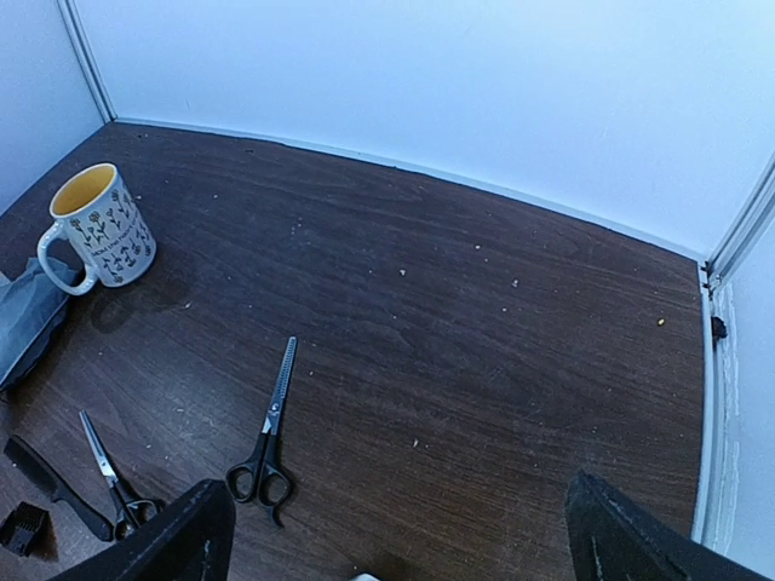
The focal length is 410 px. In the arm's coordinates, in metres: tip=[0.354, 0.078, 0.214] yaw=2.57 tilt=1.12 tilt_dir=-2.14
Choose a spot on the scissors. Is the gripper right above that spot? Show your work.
Scissors: pixel (248, 478)
Going straight down, the gripper lands at: (401, 554)
Error right in the image ≈ -0.118 m
Error up in the image ≈ 0.054 m
Image right, in the arm's axes = (cos(yaw), sin(yaw)) = (cos(2.57), sin(2.57)) = (-0.841, 0.541)
Image up, in the arm's axes = (-sin(yaw), cos(yaw)) = (-0.541, -0.841)
Move = error right × image right + error up × image up = -0.118 × (-0.841, 0.541) + 0.054 × (-0.541, -0.841) = (0.070, -0.109) m
New position = tip + move = (0.354, 0.078) + (0.070, -0.109) = (0.424, -0.031) m
Distance to move = √(0.070² + (-0.109)²) = 0.130 m
Lined up (within 0.02 m)? 0.130 ≥ 0.02, so no
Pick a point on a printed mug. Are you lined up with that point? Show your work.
Printed mug: pixel (95, 214)
Going straight down, the gripper lands at: (401, 554)
Error right in the image ≈ -0.296 m
Error up in the image ≈ 0.252 m
Image right, in the arm's axes = (cos(yaw), sin(yaw)) = (cos(2.57), sin(2.57)) = (-0.841, 0.541)
Image up, in the arm's axes = (-sin(yaw), cos(yaw)) = (-0.541, -0.841)
Move = error right × image right + error up × image up = -0.296 × (-0.841, 0.541) + 0.252 × (-0.541, -0.841) = (0.113, -0.372) m
New position = tip + move = (0.354, 0.078) + (0.113, -0.372) = (0.467, -0.294) m
Distance to move = √(0.113² + (-0.372)²) = 0.389 m
Lined up (within 0.02 m)? 0.389 ≥ 0.02, so no
